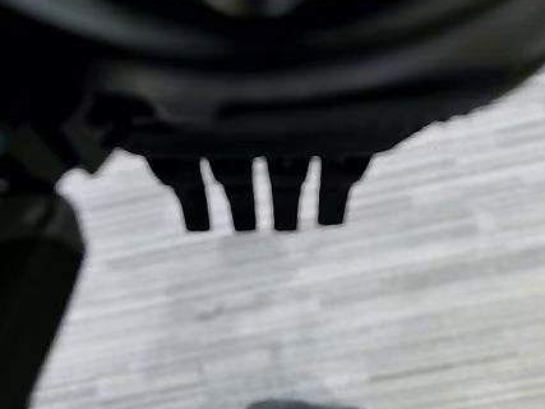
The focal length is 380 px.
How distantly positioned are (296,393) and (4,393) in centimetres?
57.5

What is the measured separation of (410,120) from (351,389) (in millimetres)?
578

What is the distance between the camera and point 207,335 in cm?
61.2

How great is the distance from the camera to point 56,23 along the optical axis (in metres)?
0.049

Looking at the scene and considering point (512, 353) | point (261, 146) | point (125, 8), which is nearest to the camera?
point (125, 8)

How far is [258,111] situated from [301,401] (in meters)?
0.586

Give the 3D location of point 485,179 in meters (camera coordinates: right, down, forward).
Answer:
(0.345, -0.039, 0.630)

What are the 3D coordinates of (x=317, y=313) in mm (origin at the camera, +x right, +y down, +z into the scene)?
(71, 174, 596)

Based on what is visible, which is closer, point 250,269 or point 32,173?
point 32,173

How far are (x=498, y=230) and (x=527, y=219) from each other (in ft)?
0.160

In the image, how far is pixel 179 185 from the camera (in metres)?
0.123

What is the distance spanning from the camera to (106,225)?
27.08 inches

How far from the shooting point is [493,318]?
56.4 cm

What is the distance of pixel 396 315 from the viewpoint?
58.1 centimetres

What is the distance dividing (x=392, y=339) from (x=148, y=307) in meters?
0.400

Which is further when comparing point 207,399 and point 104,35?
point 207,399

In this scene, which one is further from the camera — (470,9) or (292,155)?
(292,155)

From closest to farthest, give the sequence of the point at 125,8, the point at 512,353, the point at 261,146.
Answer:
the point at 125,8, the point at 261,146, the point at 512,353

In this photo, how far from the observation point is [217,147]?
0.080 metres

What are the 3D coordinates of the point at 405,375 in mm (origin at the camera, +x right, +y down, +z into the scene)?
(200, 256, 554)

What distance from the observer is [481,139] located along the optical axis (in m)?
0.649

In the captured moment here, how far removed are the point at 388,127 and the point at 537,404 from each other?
2.146 ft

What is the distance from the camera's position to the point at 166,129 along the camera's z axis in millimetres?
71
